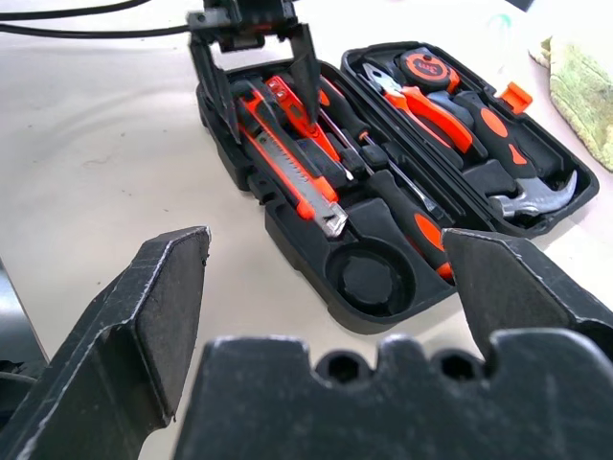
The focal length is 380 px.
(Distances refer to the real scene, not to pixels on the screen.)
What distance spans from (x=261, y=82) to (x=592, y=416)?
32.1cm

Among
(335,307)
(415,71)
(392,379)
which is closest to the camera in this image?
(392,379)

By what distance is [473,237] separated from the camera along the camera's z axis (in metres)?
0.088

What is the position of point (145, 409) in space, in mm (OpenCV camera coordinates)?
(-28, 32, 65)

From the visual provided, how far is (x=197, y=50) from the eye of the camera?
253mm

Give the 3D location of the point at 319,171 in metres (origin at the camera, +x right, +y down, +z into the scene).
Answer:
(0.012, -0.043, 0.276)

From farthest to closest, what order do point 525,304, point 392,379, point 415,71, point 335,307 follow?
point 415,71 > point 335,307 > point 525,304 > point 392,379

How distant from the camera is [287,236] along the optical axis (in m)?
0.236

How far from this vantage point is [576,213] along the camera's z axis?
1.070ft

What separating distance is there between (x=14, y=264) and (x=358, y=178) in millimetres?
232

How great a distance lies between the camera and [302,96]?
297 mm

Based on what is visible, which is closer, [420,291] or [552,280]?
[552,280]

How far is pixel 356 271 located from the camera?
0.240m

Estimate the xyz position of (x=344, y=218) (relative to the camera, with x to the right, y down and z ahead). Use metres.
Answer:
(0.028, -0.007, 0.251)

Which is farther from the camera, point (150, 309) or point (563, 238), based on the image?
point (563, 238)

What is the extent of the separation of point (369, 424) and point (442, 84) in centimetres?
39.3

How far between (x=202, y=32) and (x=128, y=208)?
0.127 metres

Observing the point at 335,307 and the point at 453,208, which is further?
the point at 453,208

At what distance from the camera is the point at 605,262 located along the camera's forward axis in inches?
11.50

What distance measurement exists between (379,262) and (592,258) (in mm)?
182

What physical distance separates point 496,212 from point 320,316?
156 mm

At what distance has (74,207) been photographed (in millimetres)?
248

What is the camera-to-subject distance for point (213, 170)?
29.2 cm
